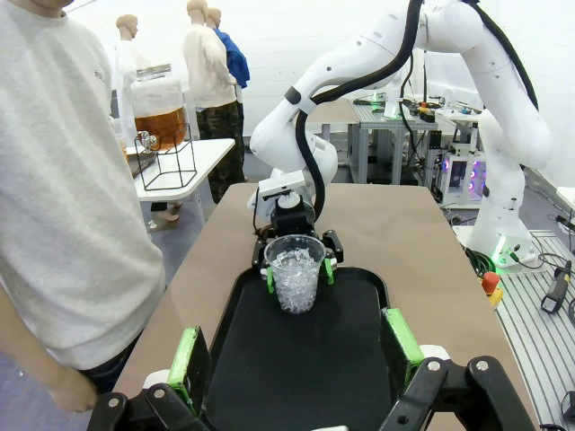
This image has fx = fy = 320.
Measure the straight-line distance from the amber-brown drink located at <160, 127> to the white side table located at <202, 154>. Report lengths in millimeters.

Roughly 378mm.

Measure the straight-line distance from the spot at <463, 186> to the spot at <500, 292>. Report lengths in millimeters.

Roughly 2271mm.

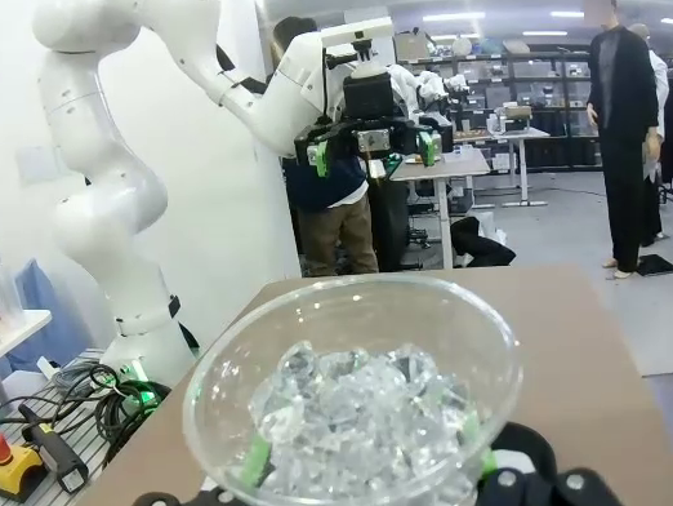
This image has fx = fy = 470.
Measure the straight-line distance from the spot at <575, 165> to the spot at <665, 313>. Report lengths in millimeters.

Roughly 3795mm.

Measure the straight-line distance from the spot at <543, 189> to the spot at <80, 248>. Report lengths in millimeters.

Roughly 5350mm.

